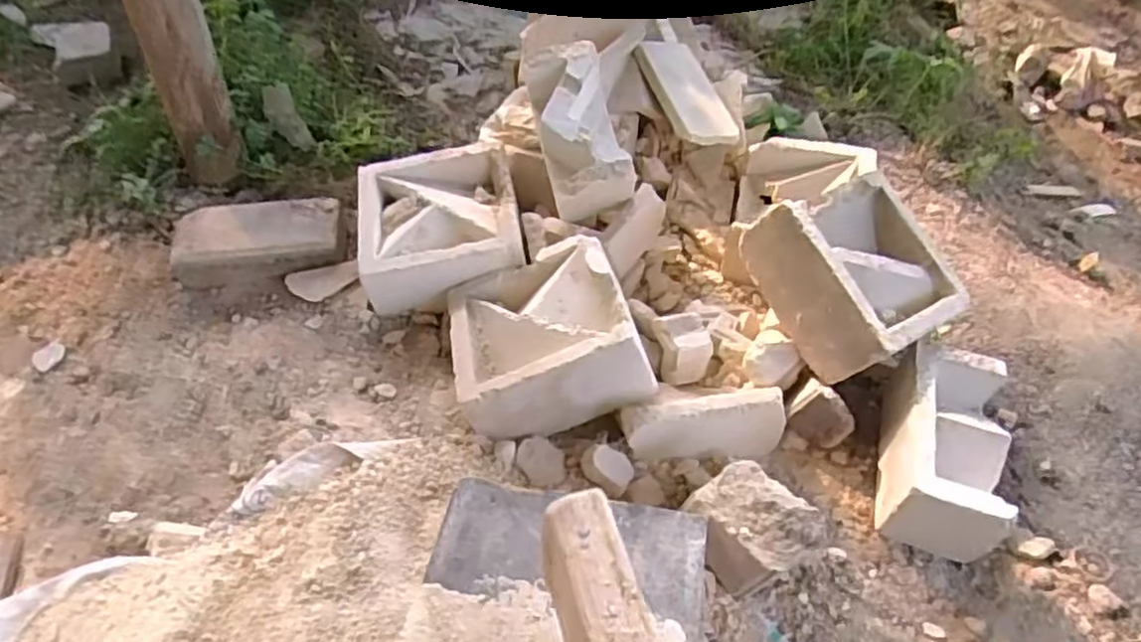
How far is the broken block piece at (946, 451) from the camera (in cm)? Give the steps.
Opposite edges: (957, 349), (943, 558)
True span ≈ 22.5 cm
Span in the image = sqrt((957 - 943)^2 + (558 - 349)^2) = 209 px
Focal length ≈ 730 px
Distance from the camera = focal length * true span / span in the image = 730 * 22.5 / 209 = 78.6 cm
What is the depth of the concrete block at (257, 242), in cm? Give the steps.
Opposite edges: (170, 250), (345, 234)
True span ≈ 24.2 cm
Span in the image = sqrt((345 - 170)^2 + (250 - 234)^2) = 176 px
Distance from the camera = focal length * true span / span in the image = 730 * 24.2 / 176 = 100.4 cm
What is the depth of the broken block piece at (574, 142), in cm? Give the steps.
Opposite edges: (549, 48), (593, 217)
True span ≈ 22.9 cm
Span in the image = sqrt((593 - 549)^2 + (217 - 48)^2) = 175 px
Distance from the camera = focal length * true span / span in the image = 730 * 22.9 / 175 = 95.5 cm
